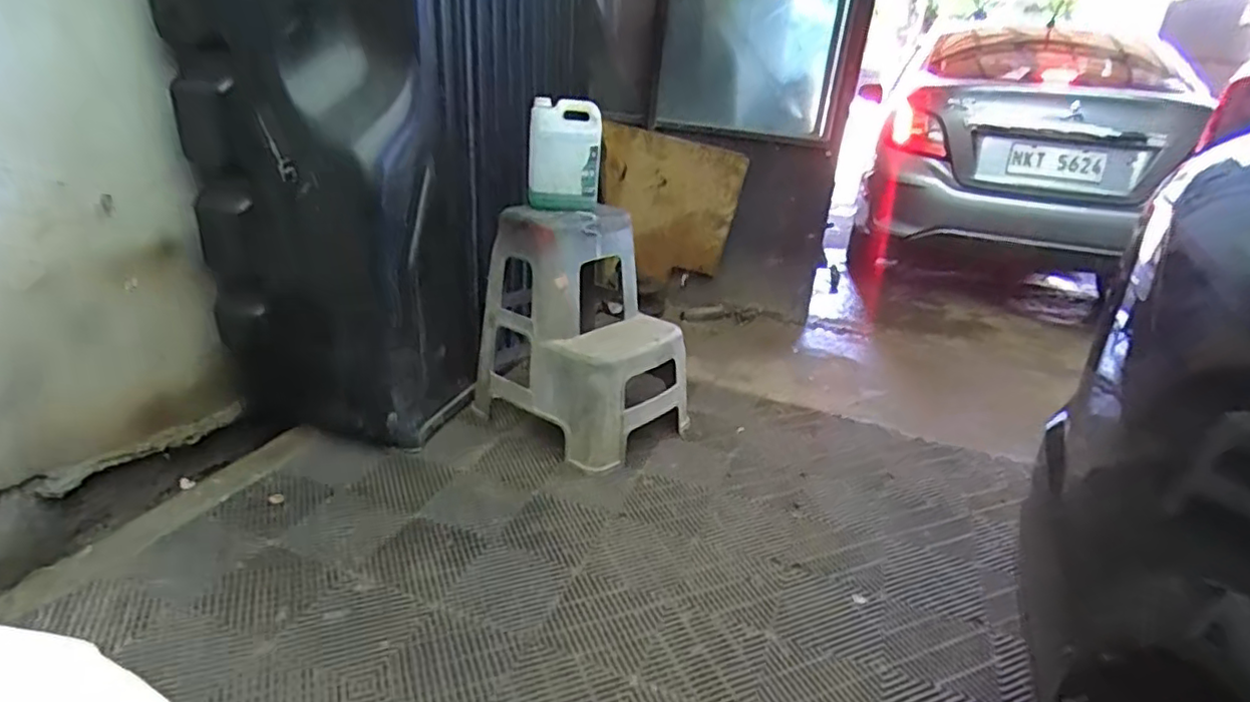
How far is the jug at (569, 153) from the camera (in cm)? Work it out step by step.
Opposite edges: (567, 98), (562, 211)
Real span ≈ 31.2 cm
Span in pixels = √((567 − 562)² + (211 − 98)²) = 113 px
Focal length ≈ 660 px
Depth = focal length × real span / span in pixels = 660 × 31.2 / 113 = 182.2 cm
